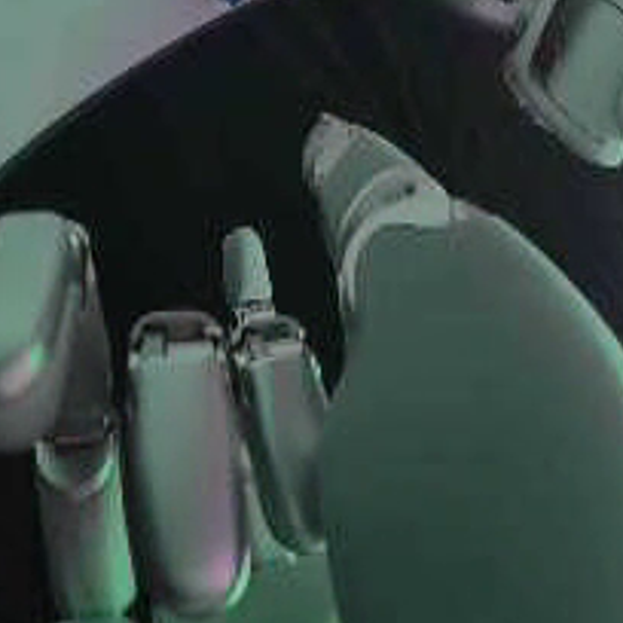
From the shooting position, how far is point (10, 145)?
0.213 metres

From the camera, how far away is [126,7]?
22.0cm

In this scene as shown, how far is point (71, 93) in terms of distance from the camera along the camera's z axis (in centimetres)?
23.2

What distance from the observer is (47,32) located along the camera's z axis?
0.180 meters

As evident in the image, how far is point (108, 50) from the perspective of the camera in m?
0.235
